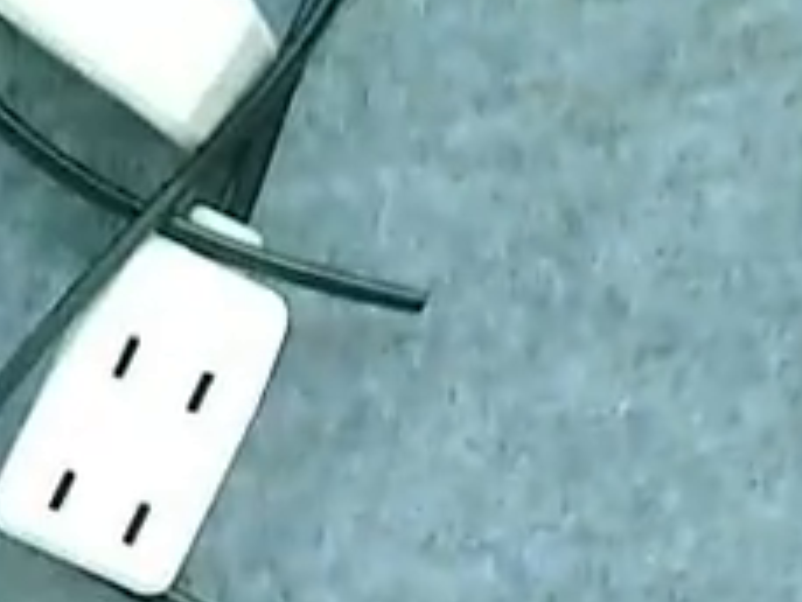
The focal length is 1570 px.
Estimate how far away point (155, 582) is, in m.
0.240
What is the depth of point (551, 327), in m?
0.257
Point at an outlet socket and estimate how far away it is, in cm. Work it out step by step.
Position in the image: (134, 407)
Edge pixels: (71, 562), (212, 264)
Span in pixels = √((212 − 71)² + (562 − 264)²) = 330 px
Real span ≈ 5.0 cm
Depth = focal length × real span ÷ span in pixels = 1570 × 5.0 ÷ 330 = 23.8 cm
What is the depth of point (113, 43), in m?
0.223
